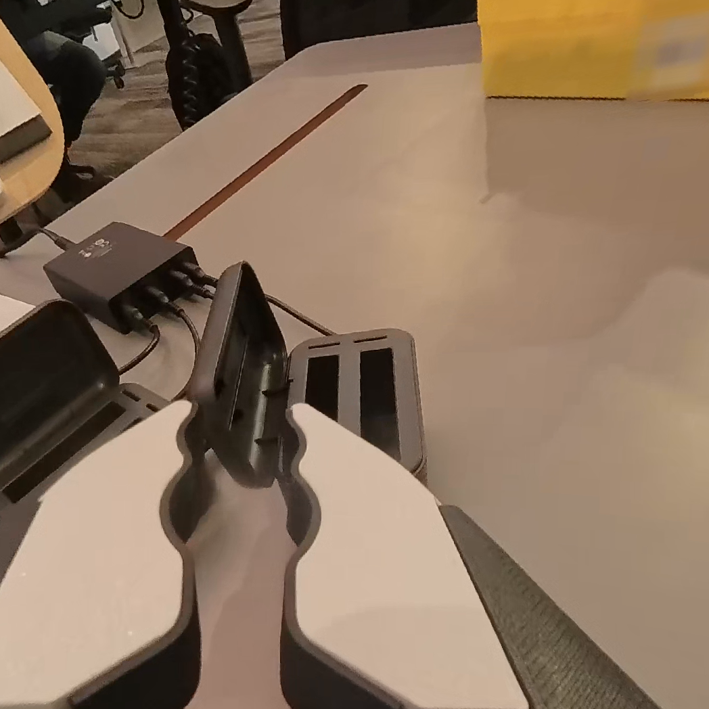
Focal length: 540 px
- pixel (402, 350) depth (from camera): 0.21m
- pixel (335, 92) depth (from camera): 0.62m
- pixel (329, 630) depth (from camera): 0.07m
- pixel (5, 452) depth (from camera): 0.19m
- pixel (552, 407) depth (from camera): 0.25m
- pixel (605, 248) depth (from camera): 0.33m
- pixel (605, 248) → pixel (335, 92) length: 0.39m
